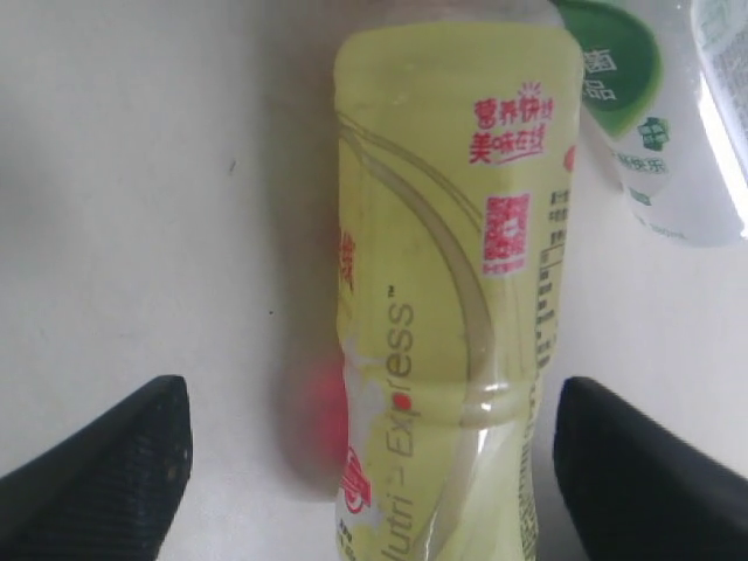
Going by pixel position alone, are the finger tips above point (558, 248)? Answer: No.
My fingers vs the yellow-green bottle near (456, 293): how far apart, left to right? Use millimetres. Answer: Roughly 19 millimetres to the right.
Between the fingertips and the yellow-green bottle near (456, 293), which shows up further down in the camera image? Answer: The fingertips are further down in the camera image.
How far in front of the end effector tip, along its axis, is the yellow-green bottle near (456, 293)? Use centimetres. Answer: Roughly 2.9 centimetres.
